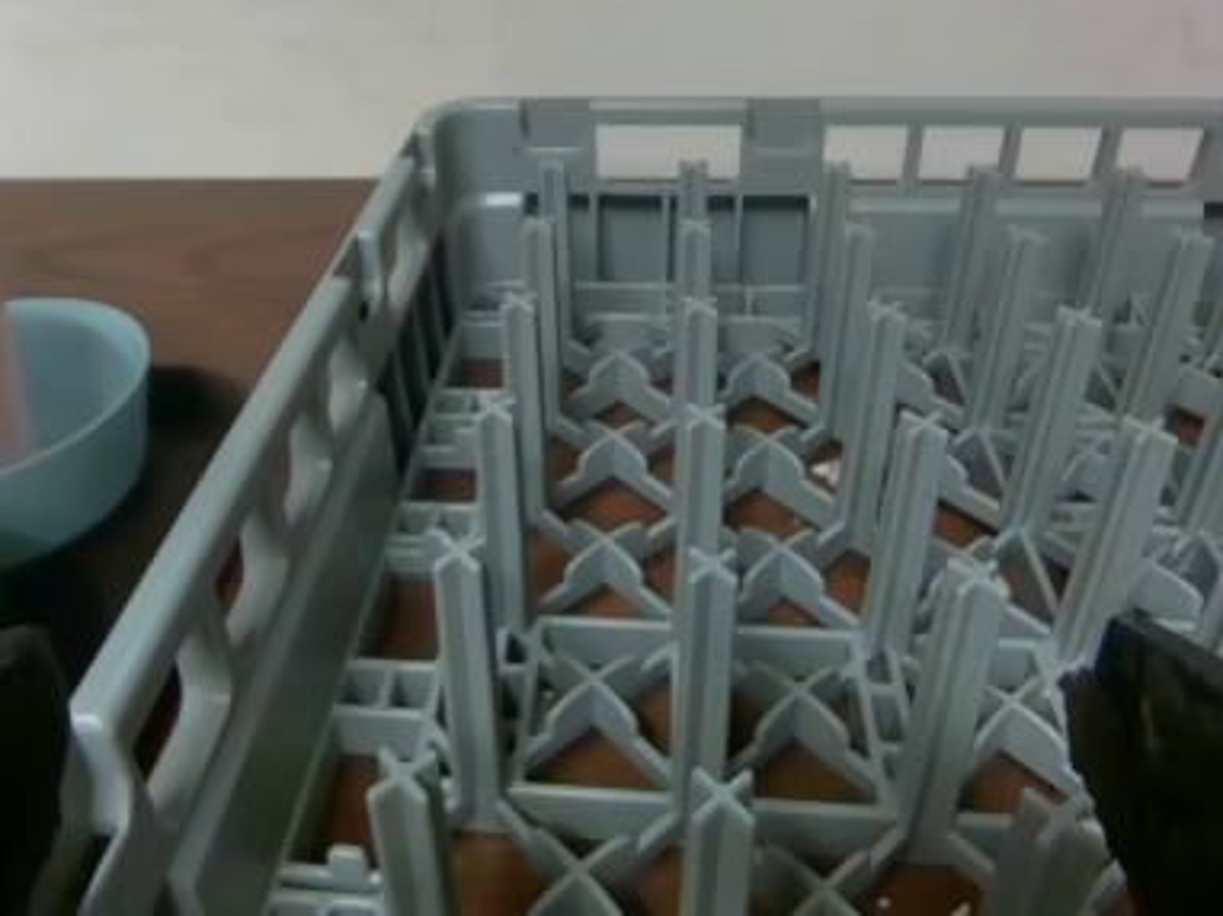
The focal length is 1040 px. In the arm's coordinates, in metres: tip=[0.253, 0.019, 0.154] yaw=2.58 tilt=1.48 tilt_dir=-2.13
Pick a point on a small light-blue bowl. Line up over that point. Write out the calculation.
Small light-blue bowl: pixel (46, 498)
Where the gripper would land: below the picture
Error right in the picture: about -0.173 m
Error up in the picture: about 0.200 m
Picture right, in the arm's axes = (cos(yaw), sin(yaw)) = (cos(2.58), sin(2.58)) = (-0.846, 0.533)
Picture up, in the arm's axes = (-sin(yaw), cos(yaw)) = (-0.533, -0.846)
Move = error right * picture right + error up * picture up = -0.173 * (-0.846, 0.533) + 0.200 * (-0.533, -0.846) = (0.040, -0.261) m
New position = tip + move = (0.253, 0.019) + (0.040, -0.261) = (0.293, -0.242) m
Length of the move = sqrt(0.040^2 + (-0.261)^2) = 0.264 m
Lined up before moving (within 0.02 m)? 0.264 >= 0.02, so no
